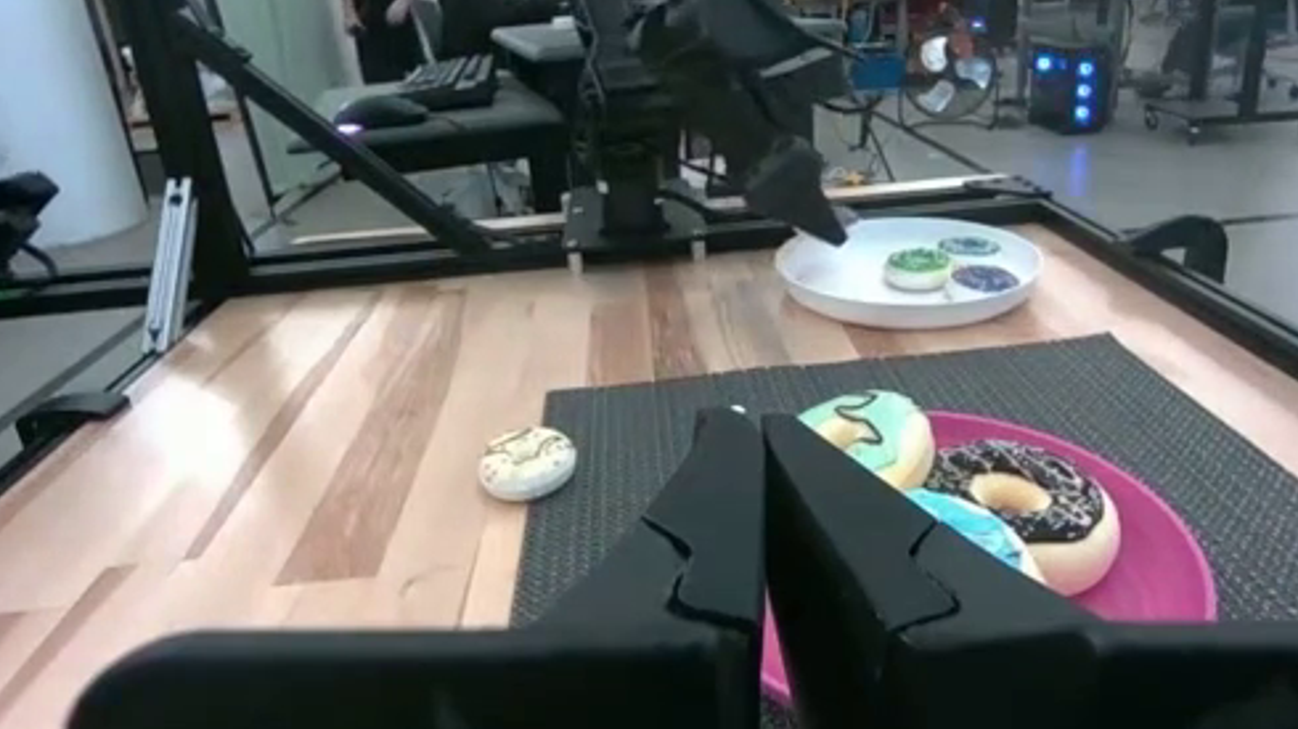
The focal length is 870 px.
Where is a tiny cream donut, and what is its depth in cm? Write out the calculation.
Pixel: (528, 459)
Endpoints: (480, 463), (573, 463)
Apparent size = 573 - 480 = 93 px
Physical size ~ 4.7 cm
Depth = focal length * physical size / apparent size = 870 * 4.7 / 93 = 44.0 cm
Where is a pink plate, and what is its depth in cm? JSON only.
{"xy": [1158, 584], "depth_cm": 31.3}
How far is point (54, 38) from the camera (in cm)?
275.4
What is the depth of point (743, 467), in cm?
9.0
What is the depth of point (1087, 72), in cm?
371.8
